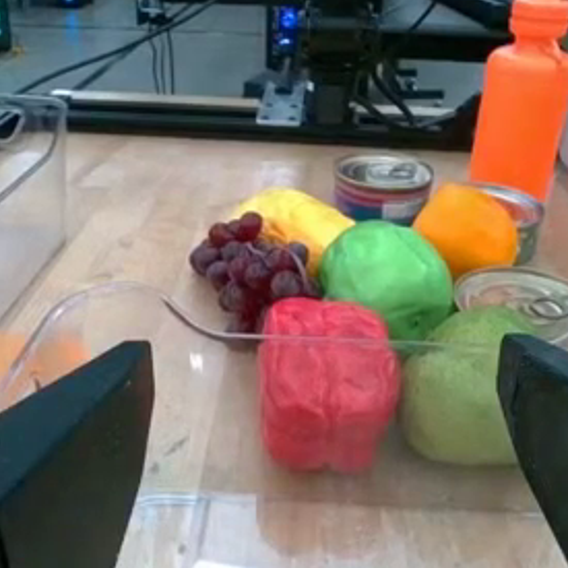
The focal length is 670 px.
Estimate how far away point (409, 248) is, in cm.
37.2
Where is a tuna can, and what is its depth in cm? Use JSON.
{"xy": [383, 180], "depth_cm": 54.8}
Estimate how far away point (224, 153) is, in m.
0.711
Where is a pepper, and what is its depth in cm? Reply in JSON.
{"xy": [331, 381], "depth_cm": 29.4}
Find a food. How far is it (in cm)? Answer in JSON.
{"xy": [451, 418], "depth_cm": 29.2}
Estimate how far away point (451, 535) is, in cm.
29.1
